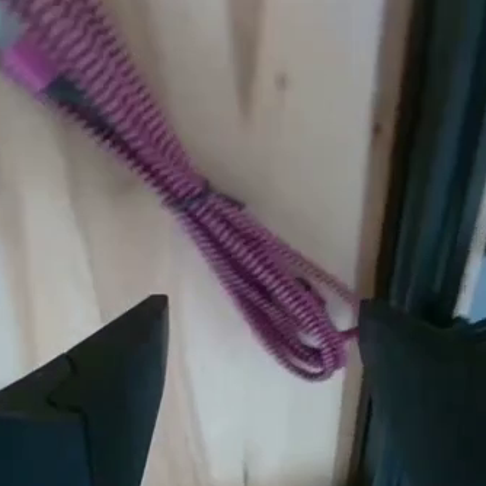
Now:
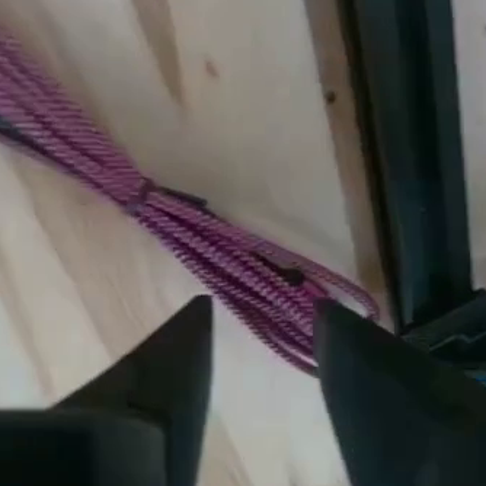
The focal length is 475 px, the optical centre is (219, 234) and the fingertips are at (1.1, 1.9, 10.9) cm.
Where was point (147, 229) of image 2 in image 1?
[184, 225]
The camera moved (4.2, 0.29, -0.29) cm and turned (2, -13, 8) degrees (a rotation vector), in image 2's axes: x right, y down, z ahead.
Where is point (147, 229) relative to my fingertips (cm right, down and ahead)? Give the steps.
Match in image 1: (184, 225)
Lens distortion: small
Without the rotation = (184, 225) rotated by (-2, 13, -8) degrees = (292, 239)
Parallax in x = 292 − 147 = 145 px
Pixels from centre = 292 − 219 = 73 px
Depth = (focal length × move right − pixels from centre × move ahead) ÷ parallax = (475 × 4.2 − 73 × (-0.29)) ÷ 145 = (1995 − (-21.17)) ÷ 145 = 2016.17 ÷ 145 = 13.9 cm
Right of the camera = (x − centre x) × depth ÷ focal length = (147 − 219) × 13.9 ÷ 475 = -2.1 cm
Down from the camera = (y − centre y) × depth ÷ focal length = (229 − 234) × 13.9 ÷ 475 = -0.1 cm
From the fingertips = (right, down, depth) − fingertips = (-2.1, -0.1, 13.9) − (1.1, 1.9, 10.9) = (-3.2, -2.0, 3.0) cm
If I closed now, would that point be between the fingertips? no
